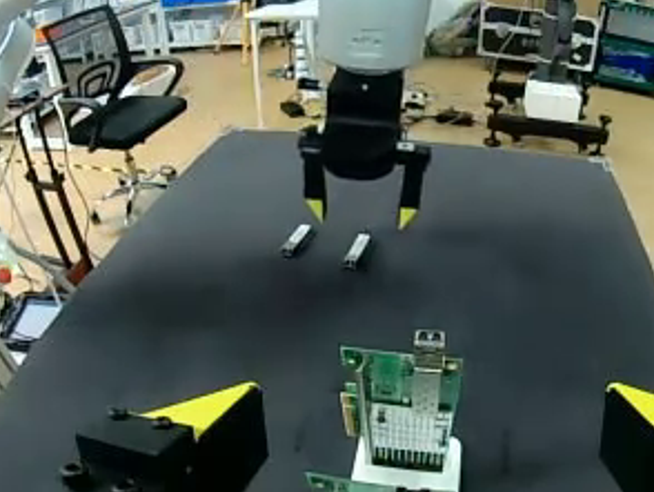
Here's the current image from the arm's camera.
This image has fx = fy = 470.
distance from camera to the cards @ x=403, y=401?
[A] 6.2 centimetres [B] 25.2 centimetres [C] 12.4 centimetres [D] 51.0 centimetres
B

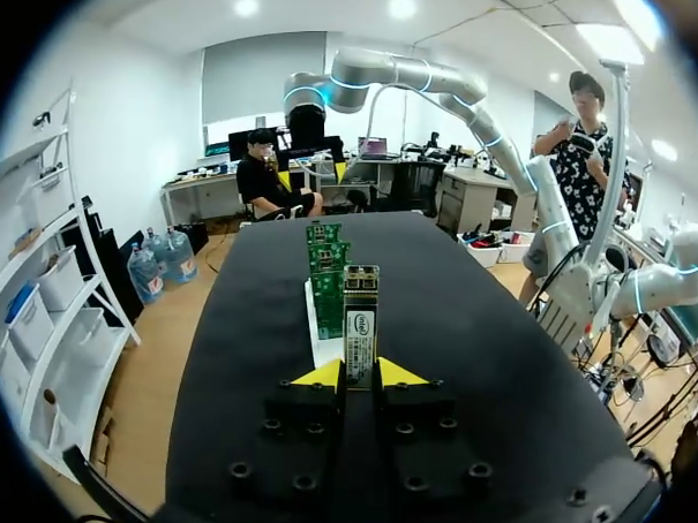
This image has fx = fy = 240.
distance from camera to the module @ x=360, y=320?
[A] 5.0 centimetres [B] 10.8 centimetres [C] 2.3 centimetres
B

